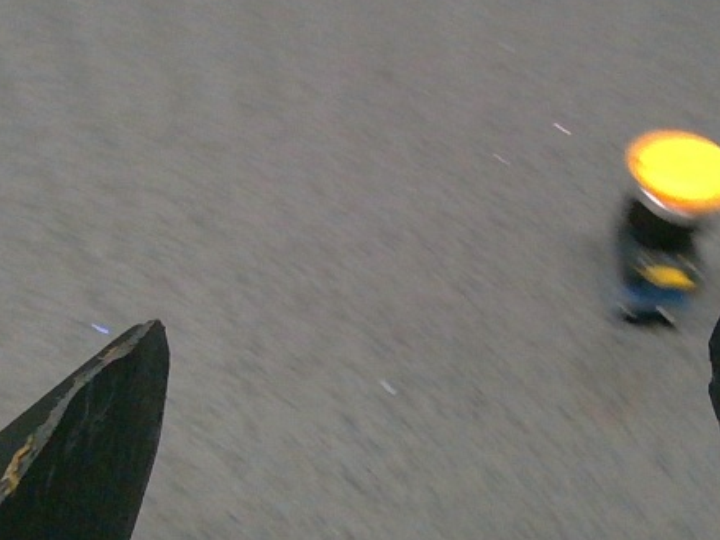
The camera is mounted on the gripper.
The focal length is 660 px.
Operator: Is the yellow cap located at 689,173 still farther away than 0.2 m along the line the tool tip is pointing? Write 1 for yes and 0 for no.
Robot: 0
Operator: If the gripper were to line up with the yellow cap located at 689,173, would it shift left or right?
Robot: Right
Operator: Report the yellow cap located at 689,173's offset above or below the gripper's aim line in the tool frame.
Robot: Down: 0.043 m
